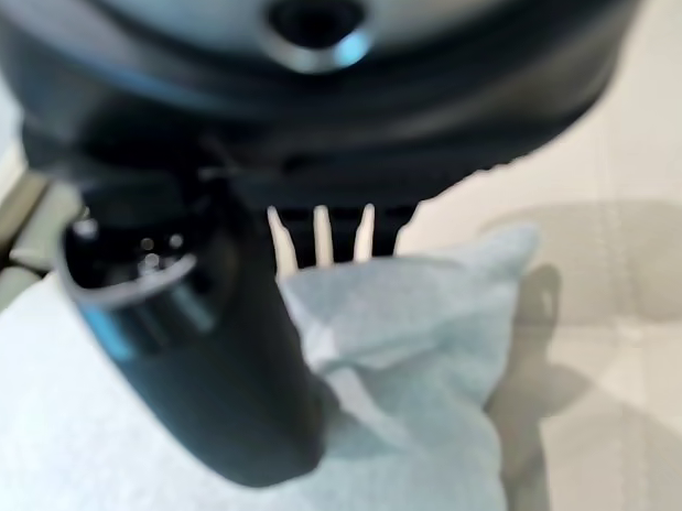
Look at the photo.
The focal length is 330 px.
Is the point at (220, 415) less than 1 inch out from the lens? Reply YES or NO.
NO
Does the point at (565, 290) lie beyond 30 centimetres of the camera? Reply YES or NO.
NO
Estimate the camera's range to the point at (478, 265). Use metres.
approx. 0.131 metres
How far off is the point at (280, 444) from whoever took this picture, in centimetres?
approx. 7.9 centimetres
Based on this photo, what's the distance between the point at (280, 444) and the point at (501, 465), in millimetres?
approx. 110 millimetres
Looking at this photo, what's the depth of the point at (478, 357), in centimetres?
approx. 12.4 centimetres
